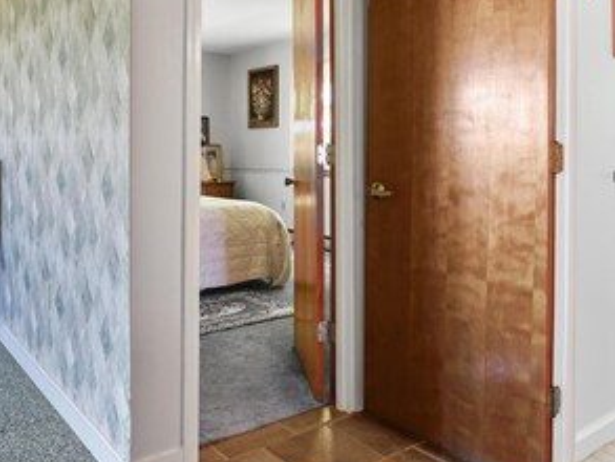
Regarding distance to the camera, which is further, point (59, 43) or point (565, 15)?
point (59, 43)

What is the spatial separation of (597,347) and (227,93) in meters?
5.99

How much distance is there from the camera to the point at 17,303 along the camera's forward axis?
3119 mm

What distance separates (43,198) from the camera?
2728 millimetres

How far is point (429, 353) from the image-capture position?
2.38 metres

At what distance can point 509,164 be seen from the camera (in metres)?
2.08

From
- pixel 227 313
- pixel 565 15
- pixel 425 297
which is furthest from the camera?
pixel 227 313

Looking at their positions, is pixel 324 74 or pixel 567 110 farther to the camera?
pixel 324 74

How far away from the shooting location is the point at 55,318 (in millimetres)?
2606

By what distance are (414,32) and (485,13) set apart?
0.96 ft

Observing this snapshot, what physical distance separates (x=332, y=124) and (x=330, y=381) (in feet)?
3.63

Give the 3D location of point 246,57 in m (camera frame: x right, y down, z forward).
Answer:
(-0.77, -2.15, 7.34)

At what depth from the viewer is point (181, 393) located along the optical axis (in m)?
2.14

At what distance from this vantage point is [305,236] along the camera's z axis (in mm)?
2883

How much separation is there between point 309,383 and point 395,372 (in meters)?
0.52

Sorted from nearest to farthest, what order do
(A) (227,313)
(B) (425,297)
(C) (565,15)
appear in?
(C) (565,15) → (B) (425,297) → (A) (227,313)

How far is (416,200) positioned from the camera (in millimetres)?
2355

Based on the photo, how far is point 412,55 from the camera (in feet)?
7.55

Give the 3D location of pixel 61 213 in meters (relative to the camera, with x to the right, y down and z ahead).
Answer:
(-1.04, -0.08, 2.50)

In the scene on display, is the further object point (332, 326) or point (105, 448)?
point (332, 326)

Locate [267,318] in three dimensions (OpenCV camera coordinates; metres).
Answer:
(-0.26, 0.53, 3.90)

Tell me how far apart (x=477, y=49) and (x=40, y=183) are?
6.48 feet

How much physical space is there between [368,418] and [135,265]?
1.22 m
